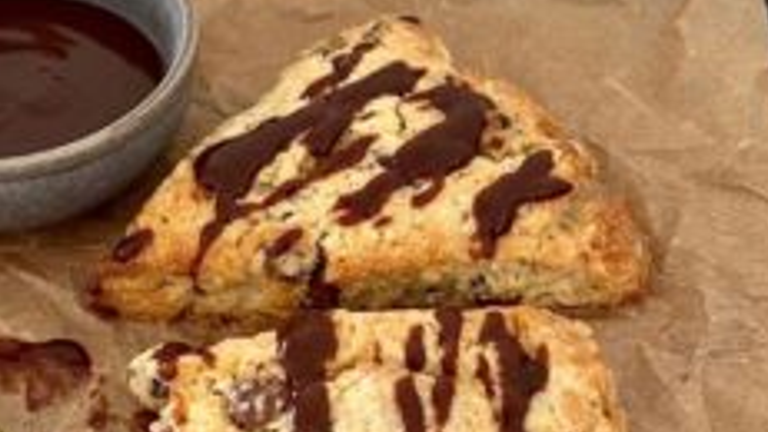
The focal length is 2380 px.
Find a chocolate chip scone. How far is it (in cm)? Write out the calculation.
Pixel: (377, 197)
Edges: (137, 217), (603, 184)
Apparent size = sqrt((603 - 137)^2 + (217 - 184)^2) = 467 px
Physical size: about 10.5 cm
Distance = focal length * physical size / apparent size = 2380 * 10.5 / 467 = 53.5 cm
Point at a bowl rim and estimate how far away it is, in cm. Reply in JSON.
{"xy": [4, 161], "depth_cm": 53.1}
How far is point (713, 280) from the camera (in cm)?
53.4
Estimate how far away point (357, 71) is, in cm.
56.1
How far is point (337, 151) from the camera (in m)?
0.544
